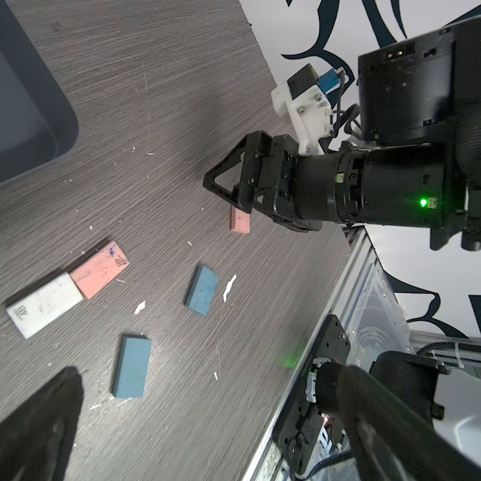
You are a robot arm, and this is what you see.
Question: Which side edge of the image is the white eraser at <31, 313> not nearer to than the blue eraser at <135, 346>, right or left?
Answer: Right

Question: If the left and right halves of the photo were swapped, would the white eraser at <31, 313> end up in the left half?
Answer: No

